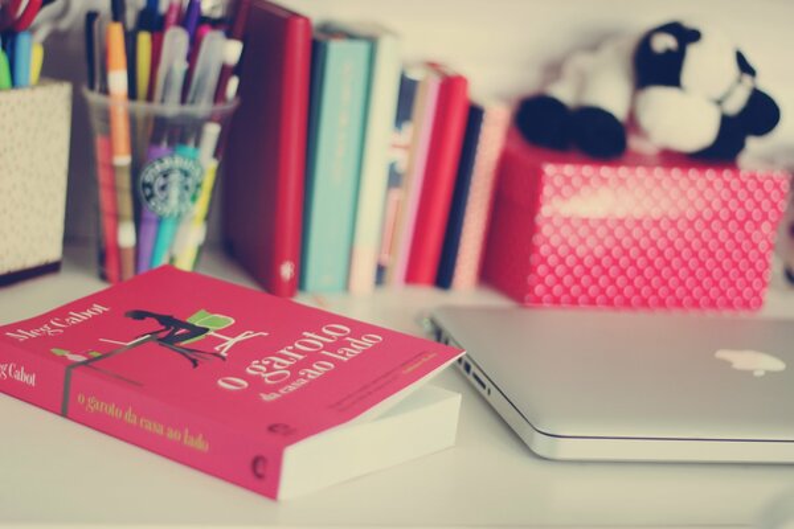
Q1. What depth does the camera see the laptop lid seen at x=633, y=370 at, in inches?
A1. around 43.5in

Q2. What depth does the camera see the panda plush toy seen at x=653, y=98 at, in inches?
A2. around 50.5in

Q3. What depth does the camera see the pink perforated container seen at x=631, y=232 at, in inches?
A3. around 49.6in

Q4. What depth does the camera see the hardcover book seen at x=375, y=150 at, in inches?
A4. around 48.4in

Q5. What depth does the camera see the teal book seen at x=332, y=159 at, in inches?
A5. around 48.1in

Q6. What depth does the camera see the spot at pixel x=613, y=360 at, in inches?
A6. around 44.1in

